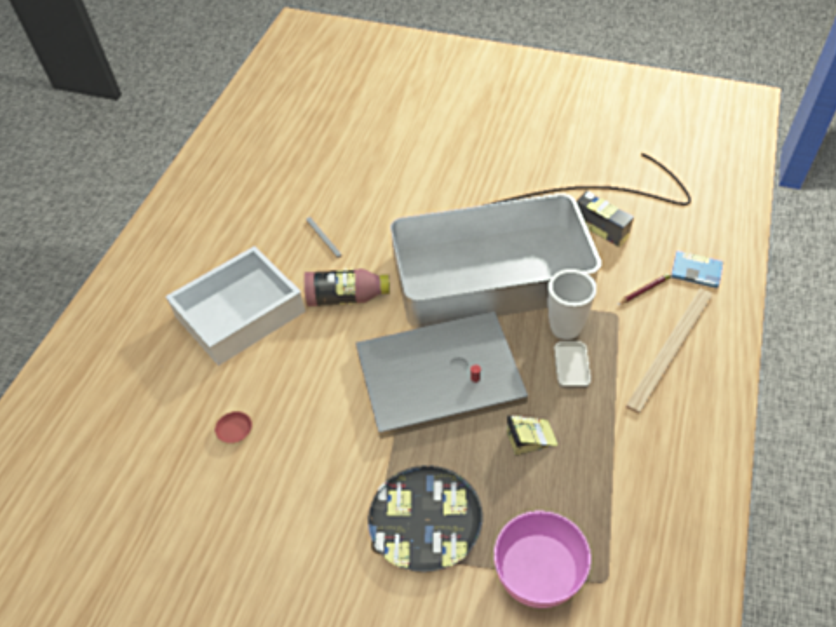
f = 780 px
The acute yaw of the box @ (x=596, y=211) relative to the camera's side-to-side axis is 42 degrees.
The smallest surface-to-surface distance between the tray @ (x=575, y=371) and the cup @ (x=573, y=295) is 10 mm.
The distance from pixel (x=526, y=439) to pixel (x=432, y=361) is 186 mm.
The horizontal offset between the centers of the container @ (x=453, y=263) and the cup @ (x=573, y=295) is 152 mm.
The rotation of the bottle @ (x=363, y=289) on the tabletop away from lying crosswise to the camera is 3 degrees.
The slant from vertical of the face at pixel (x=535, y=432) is 56 degrees.
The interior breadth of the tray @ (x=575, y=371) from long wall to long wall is 43 mm.
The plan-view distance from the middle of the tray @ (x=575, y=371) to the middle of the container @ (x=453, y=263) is 211 mm.
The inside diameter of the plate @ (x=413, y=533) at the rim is 141 mm.
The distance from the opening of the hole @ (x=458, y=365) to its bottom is 5 mm.
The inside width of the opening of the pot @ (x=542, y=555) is 110 mm.
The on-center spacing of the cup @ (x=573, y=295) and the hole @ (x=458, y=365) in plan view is 181 mm.
